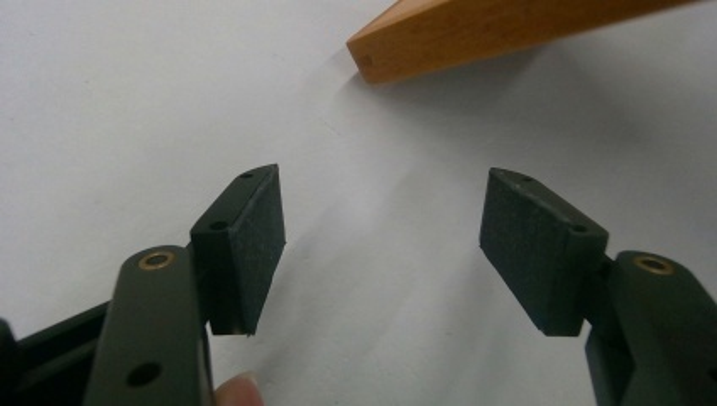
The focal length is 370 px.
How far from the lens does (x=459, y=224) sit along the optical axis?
13.3cm

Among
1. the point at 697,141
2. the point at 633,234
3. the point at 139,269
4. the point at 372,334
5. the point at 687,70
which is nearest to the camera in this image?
the point at 139,269

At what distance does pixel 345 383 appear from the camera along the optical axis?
10.6cm

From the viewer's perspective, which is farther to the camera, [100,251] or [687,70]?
[687,70]

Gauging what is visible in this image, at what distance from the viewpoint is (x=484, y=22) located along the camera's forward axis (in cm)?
11.3

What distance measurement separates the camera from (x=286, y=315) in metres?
0.11

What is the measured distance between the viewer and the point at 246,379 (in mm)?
102

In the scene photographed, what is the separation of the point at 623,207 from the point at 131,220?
7.13 inches

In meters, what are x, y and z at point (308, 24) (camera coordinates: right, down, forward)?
(-0.023, -0.086, 0.177)

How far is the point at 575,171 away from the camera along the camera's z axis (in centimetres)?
14.7

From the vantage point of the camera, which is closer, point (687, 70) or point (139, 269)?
point (139, 269)

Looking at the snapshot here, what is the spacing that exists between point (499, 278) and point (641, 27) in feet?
0.56

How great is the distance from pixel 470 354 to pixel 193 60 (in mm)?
161

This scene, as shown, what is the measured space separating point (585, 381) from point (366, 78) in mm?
132

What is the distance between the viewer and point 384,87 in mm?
162

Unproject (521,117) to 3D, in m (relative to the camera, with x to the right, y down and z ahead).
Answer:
(0.072, -0.037, 0.159)

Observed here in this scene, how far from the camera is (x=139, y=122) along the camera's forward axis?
144 mm

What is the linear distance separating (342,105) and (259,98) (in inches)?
1.38

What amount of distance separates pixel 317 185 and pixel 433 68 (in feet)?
0.19

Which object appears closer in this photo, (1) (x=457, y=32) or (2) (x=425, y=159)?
(1) (x=457, y=32)

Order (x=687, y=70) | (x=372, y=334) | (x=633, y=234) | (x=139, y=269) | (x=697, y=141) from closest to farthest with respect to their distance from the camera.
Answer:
(x=139, y=269) < (x=372, y=334) < (x=633, y=234) < (x=697, y=141) < (x=687, y=70)

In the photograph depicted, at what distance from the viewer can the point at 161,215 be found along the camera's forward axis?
12.6 cm

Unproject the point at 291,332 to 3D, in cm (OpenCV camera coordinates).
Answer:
(-2.0, 4.0, 11.1)
